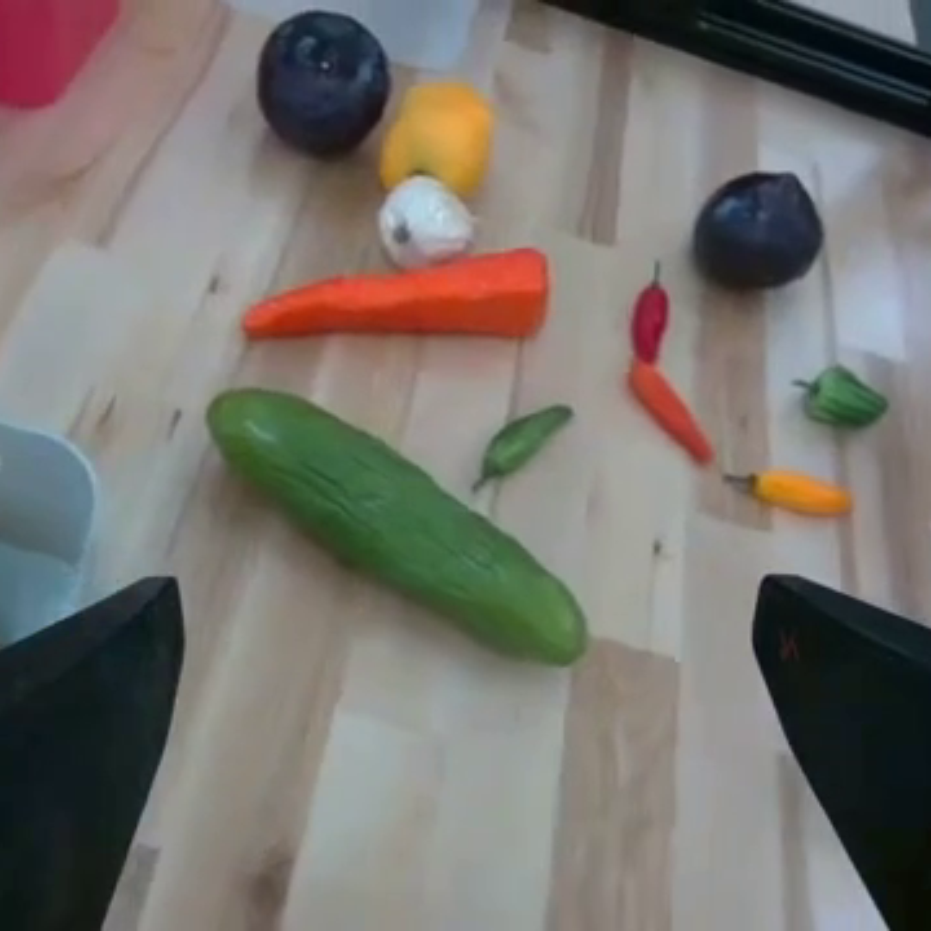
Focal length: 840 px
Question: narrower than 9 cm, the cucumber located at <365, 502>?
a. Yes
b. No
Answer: a. Yes

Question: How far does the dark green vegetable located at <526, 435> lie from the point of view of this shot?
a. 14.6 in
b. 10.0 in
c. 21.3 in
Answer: a. 14.6 in

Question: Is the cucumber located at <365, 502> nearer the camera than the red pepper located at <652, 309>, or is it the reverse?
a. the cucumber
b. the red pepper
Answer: a. the cucumber

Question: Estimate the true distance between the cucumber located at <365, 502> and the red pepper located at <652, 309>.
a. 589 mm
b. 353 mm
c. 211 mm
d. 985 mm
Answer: c. 211 mm

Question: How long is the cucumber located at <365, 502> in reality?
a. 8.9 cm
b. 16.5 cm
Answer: b. 16.5 cm

